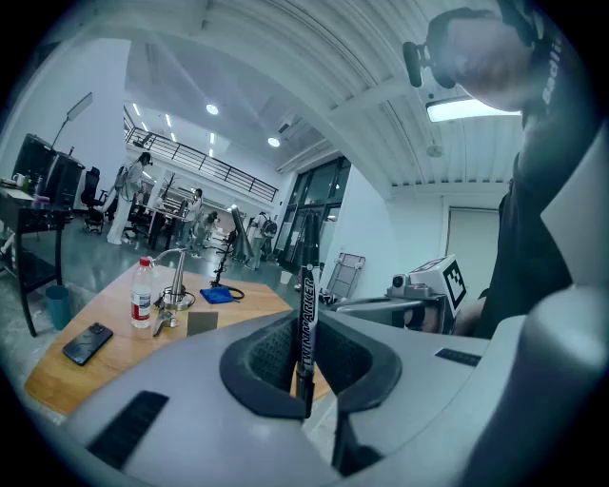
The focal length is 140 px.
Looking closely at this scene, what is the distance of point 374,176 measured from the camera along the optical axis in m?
2.096

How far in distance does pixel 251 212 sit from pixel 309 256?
6.661 meters

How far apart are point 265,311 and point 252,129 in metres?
5.972

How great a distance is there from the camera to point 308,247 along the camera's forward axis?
0.091 m

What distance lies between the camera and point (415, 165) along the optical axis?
5.656 ft

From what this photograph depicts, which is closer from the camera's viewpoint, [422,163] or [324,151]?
[422,163]

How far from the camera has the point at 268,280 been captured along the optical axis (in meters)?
3.295

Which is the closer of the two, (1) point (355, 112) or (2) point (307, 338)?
(2) point (307, 338)

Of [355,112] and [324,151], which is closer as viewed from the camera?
[355,112]

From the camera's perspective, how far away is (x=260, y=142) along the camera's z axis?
491.6 cm

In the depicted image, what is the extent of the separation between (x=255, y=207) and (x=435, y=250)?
6359 millimetres

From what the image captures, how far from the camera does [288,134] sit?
14.302ft

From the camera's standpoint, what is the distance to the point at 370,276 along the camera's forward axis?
98.73 inches

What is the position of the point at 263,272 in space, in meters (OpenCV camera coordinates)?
(-1.140, 0.838, 3.794)

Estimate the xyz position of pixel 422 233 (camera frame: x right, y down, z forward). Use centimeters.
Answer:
(195.4, -14.0, 198.4)

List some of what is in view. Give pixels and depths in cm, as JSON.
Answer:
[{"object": "marker", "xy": [305, 318], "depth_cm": 8.8}]

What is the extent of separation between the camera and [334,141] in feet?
5.343

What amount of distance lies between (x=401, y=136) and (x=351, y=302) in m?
2.183
